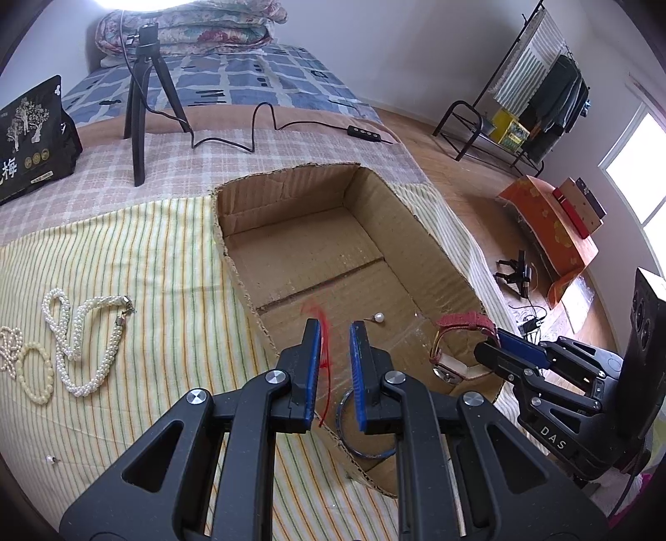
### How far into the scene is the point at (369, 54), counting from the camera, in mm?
~1203 mm

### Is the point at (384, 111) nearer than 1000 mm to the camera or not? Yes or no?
No

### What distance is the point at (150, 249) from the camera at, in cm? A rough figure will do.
~19 cm

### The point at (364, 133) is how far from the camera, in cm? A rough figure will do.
~45 cm

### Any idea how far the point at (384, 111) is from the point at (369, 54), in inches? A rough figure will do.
~18 in

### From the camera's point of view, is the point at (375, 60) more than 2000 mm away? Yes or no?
No

